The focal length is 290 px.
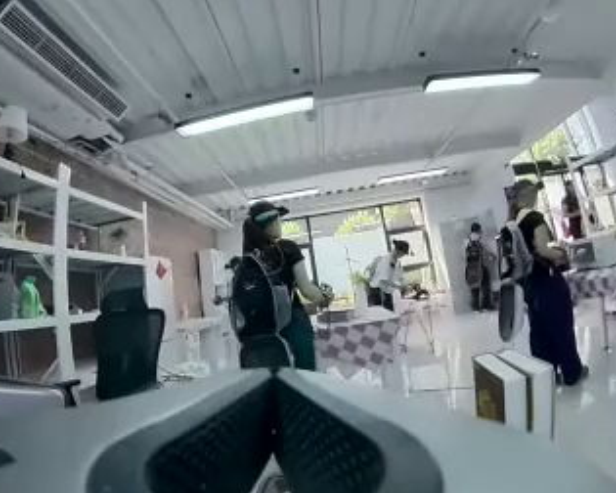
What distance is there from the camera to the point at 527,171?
5.089 m

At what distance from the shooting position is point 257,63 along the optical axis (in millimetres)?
2162

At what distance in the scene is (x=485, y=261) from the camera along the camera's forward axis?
5040 mm

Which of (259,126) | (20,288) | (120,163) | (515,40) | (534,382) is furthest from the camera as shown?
(259,126)

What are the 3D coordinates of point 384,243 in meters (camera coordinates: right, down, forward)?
(1.281, -0.043, 4.913)

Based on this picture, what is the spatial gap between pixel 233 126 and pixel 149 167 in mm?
1255

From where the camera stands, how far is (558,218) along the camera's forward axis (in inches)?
201.32

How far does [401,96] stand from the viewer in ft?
9.613

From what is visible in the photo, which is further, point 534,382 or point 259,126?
point 259,126

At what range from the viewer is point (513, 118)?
3557 mm

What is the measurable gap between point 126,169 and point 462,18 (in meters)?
3.498

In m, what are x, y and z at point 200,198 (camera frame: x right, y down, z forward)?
(-1.702, -0.753, 4.442)

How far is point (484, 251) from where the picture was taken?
199.17 inches

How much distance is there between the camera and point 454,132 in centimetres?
387.7

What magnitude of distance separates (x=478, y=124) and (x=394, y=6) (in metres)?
2.621

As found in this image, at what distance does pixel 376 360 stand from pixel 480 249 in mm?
4229

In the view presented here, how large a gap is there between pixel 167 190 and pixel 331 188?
253.1 centimetres

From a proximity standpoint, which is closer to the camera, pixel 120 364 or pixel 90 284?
pixel 120 364

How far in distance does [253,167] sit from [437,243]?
3437 mm

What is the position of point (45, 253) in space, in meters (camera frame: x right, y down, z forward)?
(-1.495, 0.064, 1.332)

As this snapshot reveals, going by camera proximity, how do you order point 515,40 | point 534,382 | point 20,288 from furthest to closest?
point 515,40 → point 20,288 → point 534,382

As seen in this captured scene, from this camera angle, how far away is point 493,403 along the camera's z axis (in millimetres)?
458

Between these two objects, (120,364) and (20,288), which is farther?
(120,364)
